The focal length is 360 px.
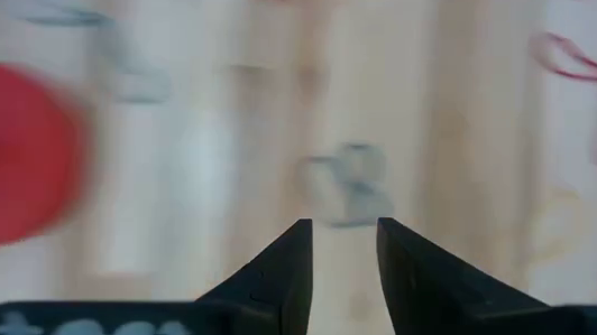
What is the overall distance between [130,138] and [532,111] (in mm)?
350

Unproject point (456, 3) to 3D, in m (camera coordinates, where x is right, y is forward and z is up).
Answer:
(0.140, 0.316, 0.145)

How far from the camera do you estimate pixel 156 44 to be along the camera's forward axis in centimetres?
31.4

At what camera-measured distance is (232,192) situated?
0.310 meters

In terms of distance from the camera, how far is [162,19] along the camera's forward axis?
31.5 cm

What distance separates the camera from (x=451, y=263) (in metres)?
0.074

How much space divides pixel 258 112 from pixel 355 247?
0.141 meters

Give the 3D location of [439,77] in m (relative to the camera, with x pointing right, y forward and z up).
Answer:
(0.124, 0.314, 0.079)

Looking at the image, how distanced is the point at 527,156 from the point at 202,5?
31.3cm

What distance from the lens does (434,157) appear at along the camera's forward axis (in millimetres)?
311

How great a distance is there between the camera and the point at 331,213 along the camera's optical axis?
0.309 m

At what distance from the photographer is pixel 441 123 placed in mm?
312

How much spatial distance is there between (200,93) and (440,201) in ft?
0.741

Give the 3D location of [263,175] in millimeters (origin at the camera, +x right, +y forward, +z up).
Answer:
(-30, 311, -7)

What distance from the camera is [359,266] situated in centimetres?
30.8

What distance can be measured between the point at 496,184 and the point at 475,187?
0.77 inches

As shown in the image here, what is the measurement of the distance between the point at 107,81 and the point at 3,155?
93 millimetres

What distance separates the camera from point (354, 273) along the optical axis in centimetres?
30.8
